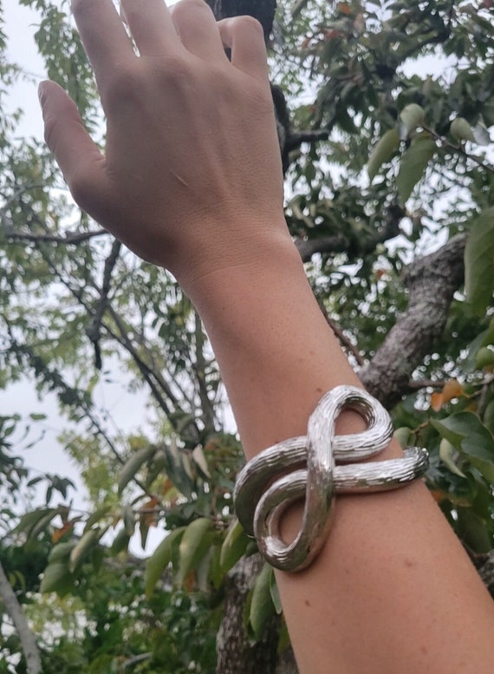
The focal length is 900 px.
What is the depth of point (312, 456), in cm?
34.9
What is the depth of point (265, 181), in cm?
42.4
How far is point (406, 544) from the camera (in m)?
0.340
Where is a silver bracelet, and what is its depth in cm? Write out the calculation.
Position in the image: (319, 476)
Edge pixels: (248, 533), (388, 417)
Size in pixels = √((388 - 248)² + (533 - 417)²) = 182 px
True size ≈ 7.2 cm
Distance from the camera = focal length · true size / size in pixels = 900 · 7.2 / 182 = 35.6 cm
